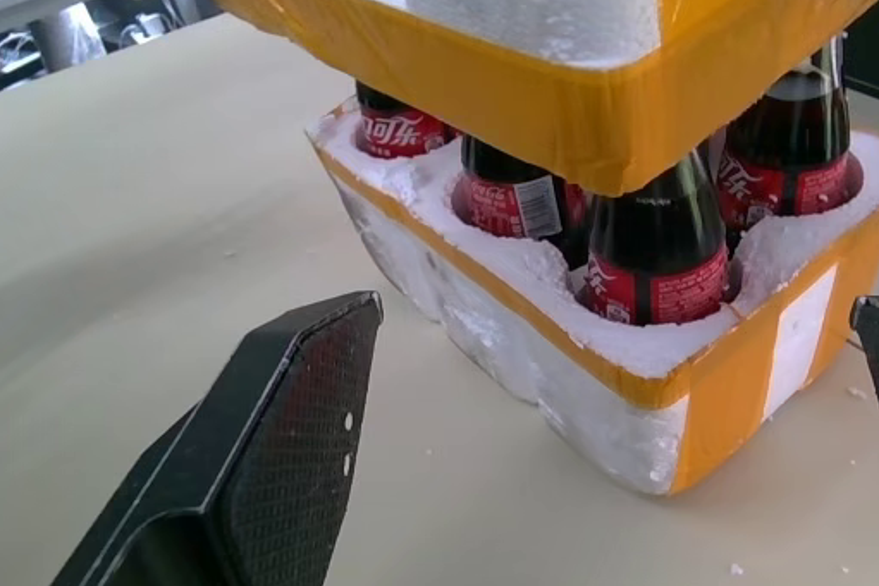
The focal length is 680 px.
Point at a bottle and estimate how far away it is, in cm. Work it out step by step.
Position in the image: (657, 255)
Endpoints: (590, 238), (723, 238)
Size in the image = 723 - 590 = 133 px
Real size ~ 4.6 cm
Distance from the camera = focal length * real size / size in the image = 680 * 4.6 / 133 = 23.5 cm
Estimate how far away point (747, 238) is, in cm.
26.5
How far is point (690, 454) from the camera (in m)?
0.264
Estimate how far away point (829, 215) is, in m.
0.261
